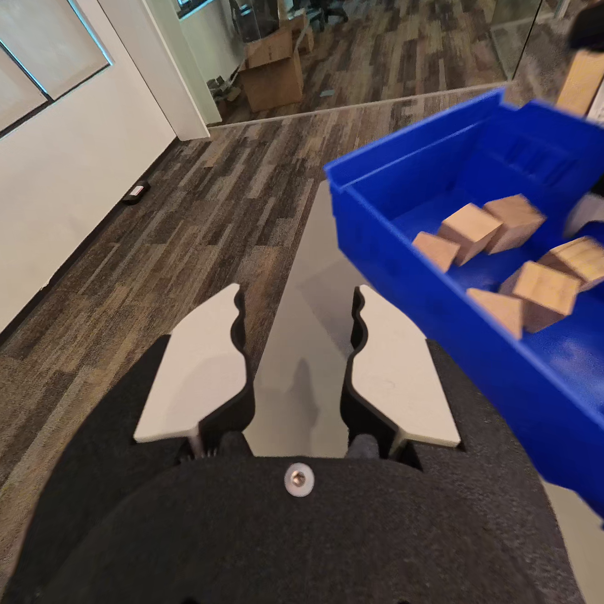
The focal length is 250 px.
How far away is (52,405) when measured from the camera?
134.4 centimetres

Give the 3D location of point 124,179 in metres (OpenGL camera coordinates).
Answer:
(-1.658, 1.144, -2.366)

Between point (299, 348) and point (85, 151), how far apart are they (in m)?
2.720

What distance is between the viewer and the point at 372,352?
8.5cm

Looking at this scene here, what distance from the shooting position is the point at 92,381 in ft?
4.500

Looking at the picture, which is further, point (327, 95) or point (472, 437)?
point (327, 95)

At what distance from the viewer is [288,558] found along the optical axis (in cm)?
4.0

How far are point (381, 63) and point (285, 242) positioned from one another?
2.770 metres

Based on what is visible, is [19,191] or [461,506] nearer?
[461,506]

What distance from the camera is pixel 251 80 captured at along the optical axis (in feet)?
8.828

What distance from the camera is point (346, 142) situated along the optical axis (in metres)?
2.108

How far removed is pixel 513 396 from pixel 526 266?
5.01 inches

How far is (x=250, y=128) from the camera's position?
8.782ft

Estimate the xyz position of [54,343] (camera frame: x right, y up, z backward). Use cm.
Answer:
(-155.2, -26.2, -159.1)

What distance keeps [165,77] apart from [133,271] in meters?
1.991

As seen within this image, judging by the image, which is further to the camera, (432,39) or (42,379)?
(432,39)

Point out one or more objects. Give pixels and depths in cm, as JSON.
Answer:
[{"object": "light grey table", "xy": [294, 376], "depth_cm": 40.8}]

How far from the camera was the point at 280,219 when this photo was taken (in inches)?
69.38
